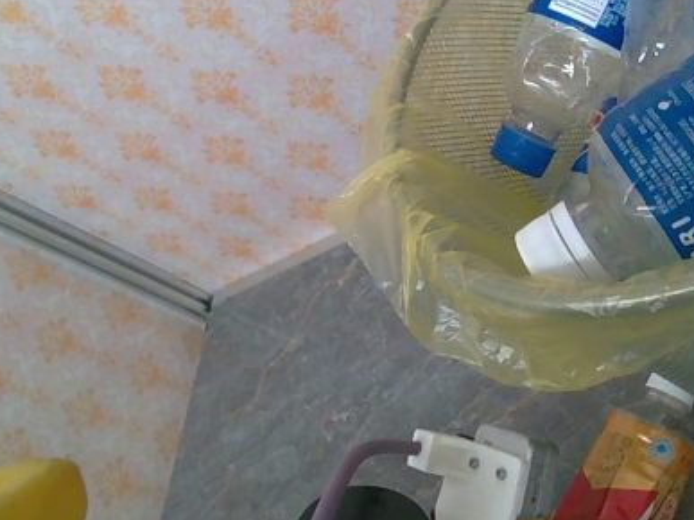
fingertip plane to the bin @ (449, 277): 14.7 cm.
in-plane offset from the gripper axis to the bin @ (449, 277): Right 0.4 cm, down 5.1 cm.
